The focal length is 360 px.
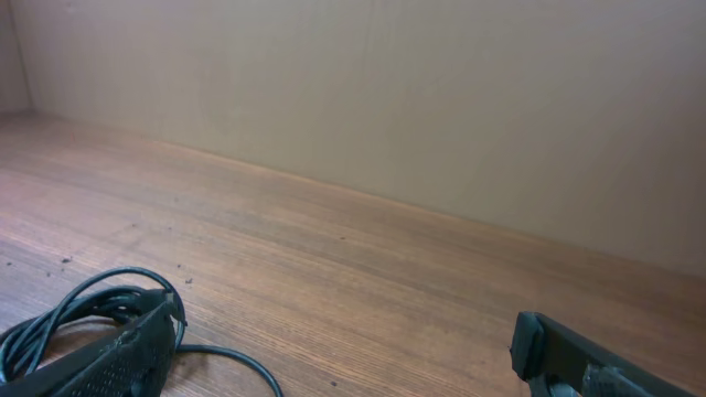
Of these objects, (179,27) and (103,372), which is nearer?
(103,372)

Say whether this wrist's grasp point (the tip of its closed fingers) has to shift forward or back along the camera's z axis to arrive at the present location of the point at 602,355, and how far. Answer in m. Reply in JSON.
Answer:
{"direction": "back", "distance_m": 0.026}

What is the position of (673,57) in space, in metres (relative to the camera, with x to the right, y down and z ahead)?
(0.413, -0.178, 0.452)

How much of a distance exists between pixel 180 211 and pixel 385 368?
367 millimetres

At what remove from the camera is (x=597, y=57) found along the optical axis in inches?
18.78

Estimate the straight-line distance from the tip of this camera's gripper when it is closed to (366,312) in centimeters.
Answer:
29.2

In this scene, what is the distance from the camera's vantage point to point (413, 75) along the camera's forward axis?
22.16 inches

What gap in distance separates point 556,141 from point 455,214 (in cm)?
19.1

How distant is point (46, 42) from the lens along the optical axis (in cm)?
78.6

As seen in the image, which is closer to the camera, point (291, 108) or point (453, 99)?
point (453, 99)

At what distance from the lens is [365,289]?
0.409 metres

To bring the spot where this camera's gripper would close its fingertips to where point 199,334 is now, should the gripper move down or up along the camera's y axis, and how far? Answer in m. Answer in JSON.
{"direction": "down", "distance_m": 0.089}

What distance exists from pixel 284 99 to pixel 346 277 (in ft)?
1.222

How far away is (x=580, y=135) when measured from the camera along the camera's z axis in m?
0.515

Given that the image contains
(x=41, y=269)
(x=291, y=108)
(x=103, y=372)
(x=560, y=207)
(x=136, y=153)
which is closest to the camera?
(x=103, y=372)

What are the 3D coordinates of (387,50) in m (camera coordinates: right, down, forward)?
(0.060, -0.232, 0.561)

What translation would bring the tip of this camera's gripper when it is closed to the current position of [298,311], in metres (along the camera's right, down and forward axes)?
(-0.051, 0.081, 0.268)

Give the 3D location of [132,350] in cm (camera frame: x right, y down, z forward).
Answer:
(-4.7, 3.3, 7.6)

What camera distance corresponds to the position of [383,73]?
0.576 metres

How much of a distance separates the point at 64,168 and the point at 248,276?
0.437 m

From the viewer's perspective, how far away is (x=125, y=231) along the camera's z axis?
45.2 centimetres

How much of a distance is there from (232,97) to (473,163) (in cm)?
45.9

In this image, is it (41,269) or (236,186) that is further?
(236,186)

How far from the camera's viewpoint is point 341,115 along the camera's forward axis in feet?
2.051

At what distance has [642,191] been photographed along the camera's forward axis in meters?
0.515

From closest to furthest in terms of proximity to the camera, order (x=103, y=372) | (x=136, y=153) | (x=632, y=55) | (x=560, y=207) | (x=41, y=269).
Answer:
(x=103, y=372)
(x=41, y=269)
(x=632, y=55)
(x=560, y=207)
(x=136, y=153)

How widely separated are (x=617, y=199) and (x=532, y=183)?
119 millimetres
